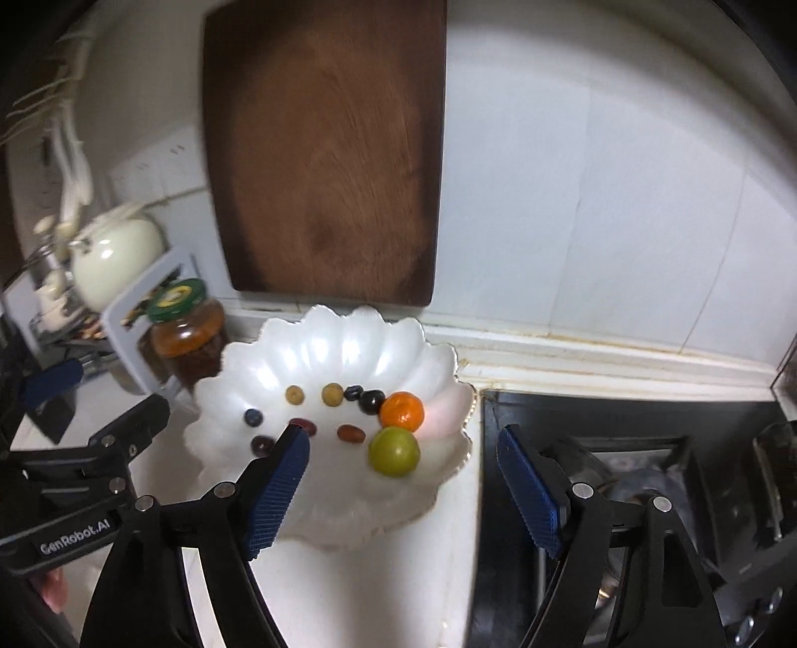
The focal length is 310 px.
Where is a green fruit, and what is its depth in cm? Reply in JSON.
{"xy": [394, 453], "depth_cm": 25.1}
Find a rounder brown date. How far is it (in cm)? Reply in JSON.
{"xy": [347, 432], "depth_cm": 30.0}
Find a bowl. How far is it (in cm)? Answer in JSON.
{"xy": [344, 502], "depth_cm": 25.2}
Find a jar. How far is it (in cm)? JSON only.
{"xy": [187, 334], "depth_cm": 27.3}
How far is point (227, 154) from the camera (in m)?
0.249
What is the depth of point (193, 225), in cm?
34.2
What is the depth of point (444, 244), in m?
0.319
